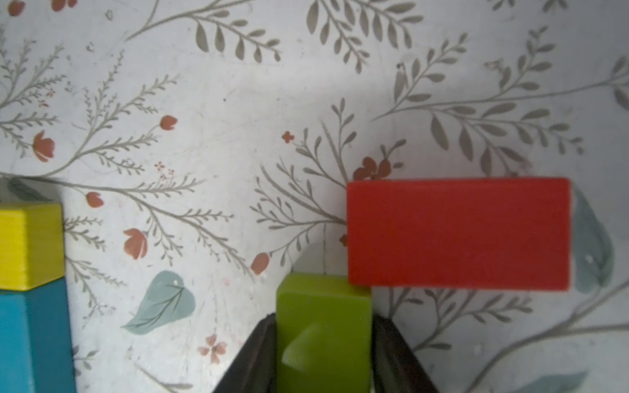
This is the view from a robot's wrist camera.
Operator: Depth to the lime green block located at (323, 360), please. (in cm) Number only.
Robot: 8.8
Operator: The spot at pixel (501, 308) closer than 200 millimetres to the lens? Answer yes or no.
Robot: yes
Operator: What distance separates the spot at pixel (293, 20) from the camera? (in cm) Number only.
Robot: 9.4
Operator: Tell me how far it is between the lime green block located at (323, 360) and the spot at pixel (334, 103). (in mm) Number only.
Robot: 78
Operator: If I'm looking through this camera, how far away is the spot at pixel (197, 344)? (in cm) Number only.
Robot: 11.4
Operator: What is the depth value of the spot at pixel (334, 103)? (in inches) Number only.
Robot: 3.7
